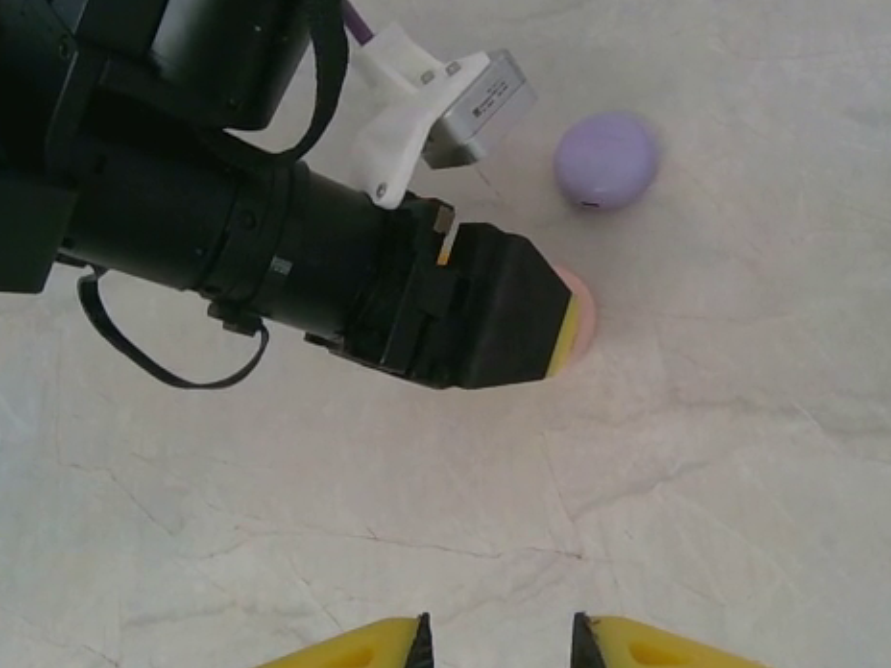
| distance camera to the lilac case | 37.0 centimetres |
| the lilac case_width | 5.2 centimetres |
